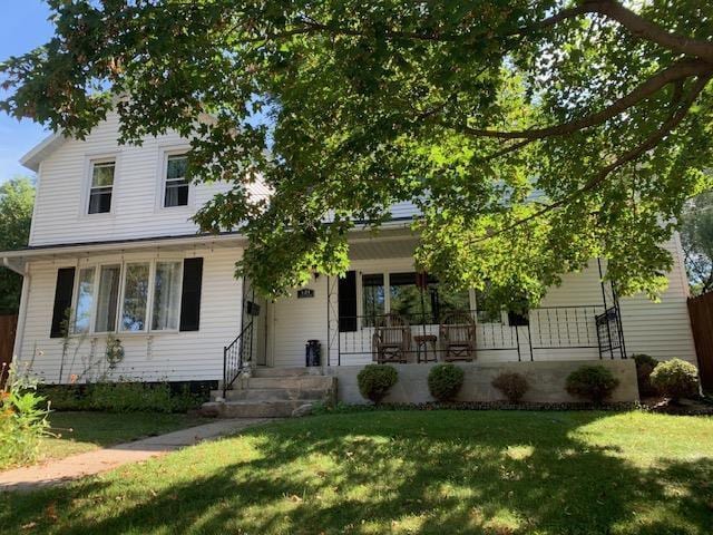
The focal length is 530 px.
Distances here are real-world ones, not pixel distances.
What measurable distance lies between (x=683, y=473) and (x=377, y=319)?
8.88m

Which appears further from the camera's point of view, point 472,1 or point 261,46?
point 261,46

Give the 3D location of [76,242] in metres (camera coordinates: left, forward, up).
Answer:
(7.53, 14.29, 0.67)

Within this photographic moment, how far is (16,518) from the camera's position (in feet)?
14.2

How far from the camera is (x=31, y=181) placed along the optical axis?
97.3ft

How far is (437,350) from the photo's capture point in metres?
12.7

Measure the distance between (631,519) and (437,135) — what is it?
438cm

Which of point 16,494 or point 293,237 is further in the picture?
point 293,237

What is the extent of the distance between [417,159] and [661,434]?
4.82m

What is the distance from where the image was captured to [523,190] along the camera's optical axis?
327 inches

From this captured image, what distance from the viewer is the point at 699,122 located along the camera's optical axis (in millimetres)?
6457

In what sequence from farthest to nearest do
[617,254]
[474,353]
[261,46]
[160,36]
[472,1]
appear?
[474,353] → [617,254] → [261,46] → [160,36] → [472,1]

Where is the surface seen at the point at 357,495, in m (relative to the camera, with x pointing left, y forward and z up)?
(0.00, 4.55, -1.95)

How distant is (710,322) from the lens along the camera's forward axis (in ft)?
37.5

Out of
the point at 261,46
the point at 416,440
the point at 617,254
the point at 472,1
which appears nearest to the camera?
the point at 472,1

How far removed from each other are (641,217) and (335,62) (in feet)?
16.6

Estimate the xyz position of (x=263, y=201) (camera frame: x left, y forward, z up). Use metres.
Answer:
(1.15, 6.58, 0.82)

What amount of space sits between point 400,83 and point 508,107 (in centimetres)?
208

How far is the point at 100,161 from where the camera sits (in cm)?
1504

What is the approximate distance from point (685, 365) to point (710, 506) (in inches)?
261

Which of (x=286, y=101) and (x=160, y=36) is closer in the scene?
(x=160, y=36)

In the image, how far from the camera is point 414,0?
13.9 ft

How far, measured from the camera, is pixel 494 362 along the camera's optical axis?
10.9 metres
